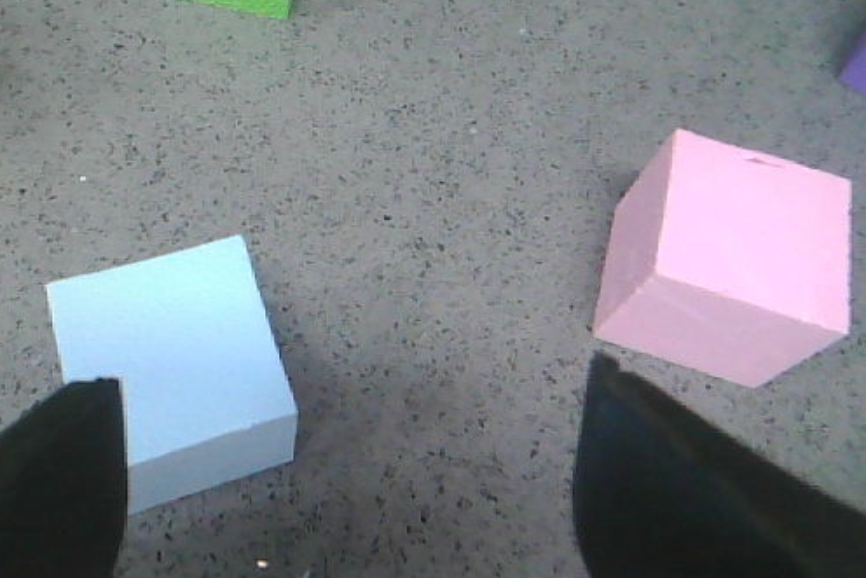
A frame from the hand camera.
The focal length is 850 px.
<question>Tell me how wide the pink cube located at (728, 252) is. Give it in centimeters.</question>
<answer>8.4 centimeters</answer>
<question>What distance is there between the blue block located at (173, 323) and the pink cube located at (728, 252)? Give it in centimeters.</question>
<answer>17.8 centimeters</answer>
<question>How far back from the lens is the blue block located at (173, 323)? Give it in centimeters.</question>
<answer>25.1 centimeters</answer>
